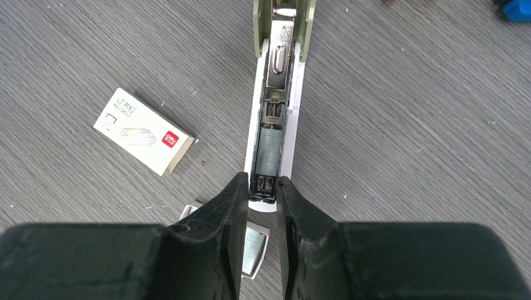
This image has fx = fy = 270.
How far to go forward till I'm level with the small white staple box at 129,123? 4 centimetres.
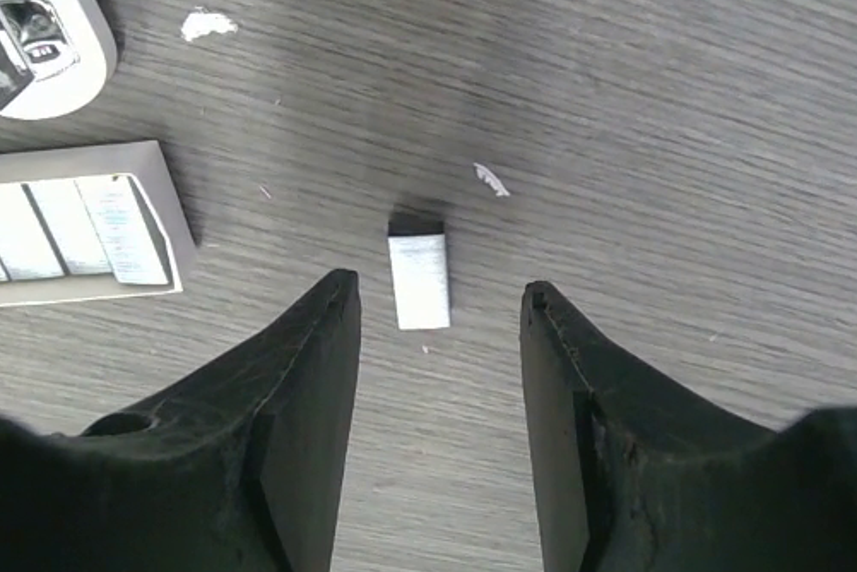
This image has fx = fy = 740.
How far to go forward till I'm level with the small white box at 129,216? 1 centimetre.
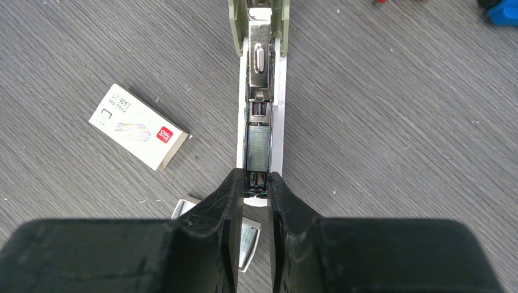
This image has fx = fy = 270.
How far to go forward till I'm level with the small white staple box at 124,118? 4 centimetres.
